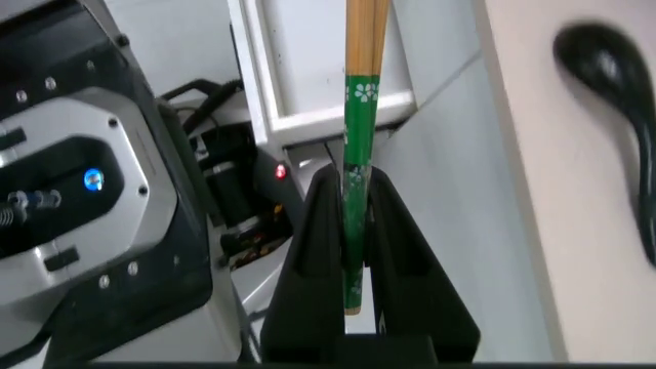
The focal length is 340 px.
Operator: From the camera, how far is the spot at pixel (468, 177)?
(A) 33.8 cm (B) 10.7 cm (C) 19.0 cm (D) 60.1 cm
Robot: A
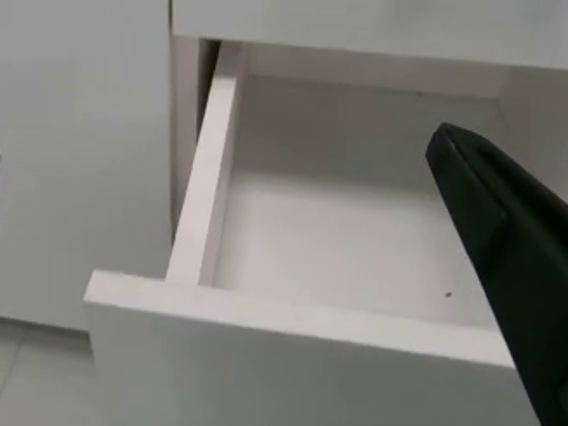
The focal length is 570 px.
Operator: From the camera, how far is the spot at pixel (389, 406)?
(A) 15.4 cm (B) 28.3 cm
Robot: B
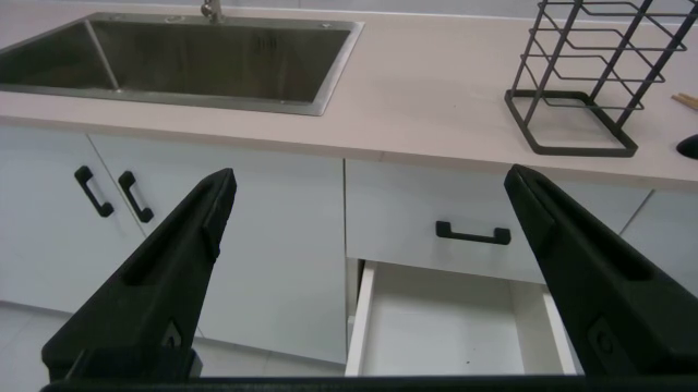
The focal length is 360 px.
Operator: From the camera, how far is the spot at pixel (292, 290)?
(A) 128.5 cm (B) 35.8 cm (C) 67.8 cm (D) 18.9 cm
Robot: C
